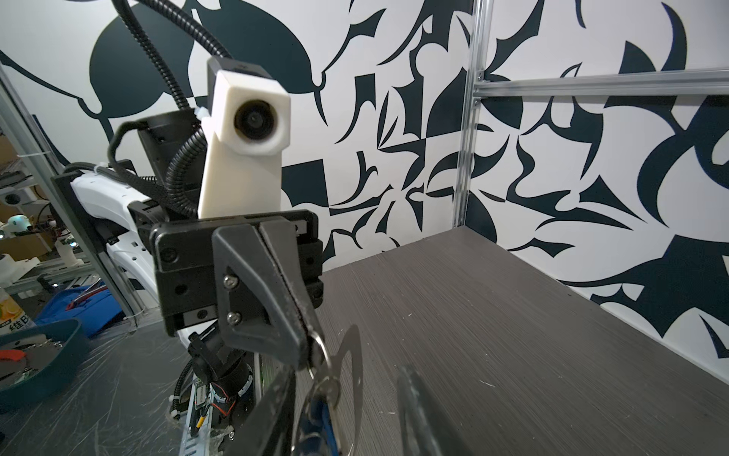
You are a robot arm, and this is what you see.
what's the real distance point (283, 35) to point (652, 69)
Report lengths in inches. around 26.6 inches
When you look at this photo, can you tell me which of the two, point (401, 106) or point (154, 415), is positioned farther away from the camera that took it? point (401, 106)
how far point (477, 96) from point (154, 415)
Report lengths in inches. around 40.3 inches
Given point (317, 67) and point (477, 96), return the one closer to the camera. point (317, 67)
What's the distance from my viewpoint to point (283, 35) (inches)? around 21.7 inches
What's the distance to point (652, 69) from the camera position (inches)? around 16.9 inches
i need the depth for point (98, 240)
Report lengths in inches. around 15.6 inches
